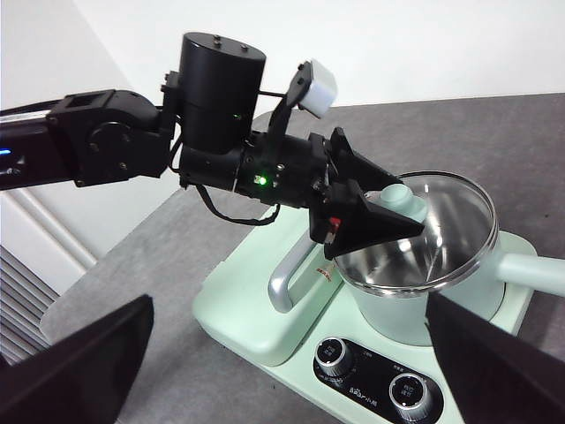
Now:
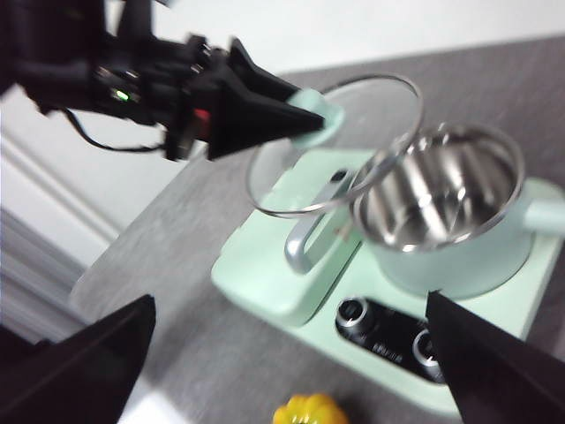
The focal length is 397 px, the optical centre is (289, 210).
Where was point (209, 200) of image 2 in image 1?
[193, 232]
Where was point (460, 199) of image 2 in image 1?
[437, 248]
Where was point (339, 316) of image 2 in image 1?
[317, 357]
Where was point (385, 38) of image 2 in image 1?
[372, 87]
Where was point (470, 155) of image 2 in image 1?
[450, 205]
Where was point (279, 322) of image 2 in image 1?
[257, 360]
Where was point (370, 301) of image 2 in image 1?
[349, 343]
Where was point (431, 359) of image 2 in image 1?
[404, 405]
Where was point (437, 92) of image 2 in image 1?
[420, 141]
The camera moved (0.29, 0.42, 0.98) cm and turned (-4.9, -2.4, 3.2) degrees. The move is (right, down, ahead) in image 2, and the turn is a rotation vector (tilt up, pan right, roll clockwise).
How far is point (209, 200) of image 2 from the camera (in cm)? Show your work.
Match in image 1: (193, 232)
Lens distortion: small
Corrected for the turn = (193, 232) rotated by (4.9, 2.4, -3.2) degrees = (211, 203)
Disparity in y = 203 - 200 = 3 px, too small to triangulate
Depth by eye: about 80.9 cm
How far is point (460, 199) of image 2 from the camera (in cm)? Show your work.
Match in image 1: (437, 248)
Lens distortion: small
Corrected for the turn = (437, 248) rotated by (4.9, 2.4, -3.2) degrees = (457, 205)
Disparity in y = 205 - 199 = 6 px, too small to triangulate
Depth by eye: about 37.8 cm
